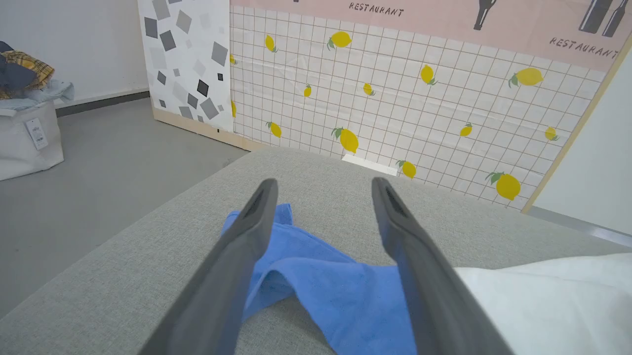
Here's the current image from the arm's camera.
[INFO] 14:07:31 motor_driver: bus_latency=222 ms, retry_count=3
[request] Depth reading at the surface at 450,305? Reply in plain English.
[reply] Around 65 mm.
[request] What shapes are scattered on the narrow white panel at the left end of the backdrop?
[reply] It has grey and black squares scattered at different angles.
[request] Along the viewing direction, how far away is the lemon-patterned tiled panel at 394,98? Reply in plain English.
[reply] It's roughly 867 mm from the lens.
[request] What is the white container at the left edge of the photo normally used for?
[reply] Holding clothes or laundry
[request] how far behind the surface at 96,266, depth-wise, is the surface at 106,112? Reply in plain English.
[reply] Something like 1222 mm.
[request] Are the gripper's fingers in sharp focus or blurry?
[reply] Blurry
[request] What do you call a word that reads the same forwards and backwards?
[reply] A palindrome
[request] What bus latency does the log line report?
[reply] The log line reports a bus latency of 222 ms.
